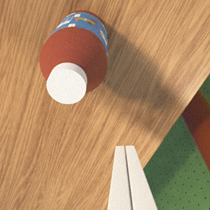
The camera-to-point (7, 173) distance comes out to 44.4 centimetres.
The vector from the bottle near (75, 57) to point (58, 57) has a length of 1.4 centimetres.
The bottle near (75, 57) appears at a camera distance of 19.2 centimetres.
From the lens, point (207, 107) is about 62.5 centimetres away.
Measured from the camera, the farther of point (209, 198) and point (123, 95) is point (209, 198).
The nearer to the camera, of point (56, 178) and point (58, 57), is point (58, 57).
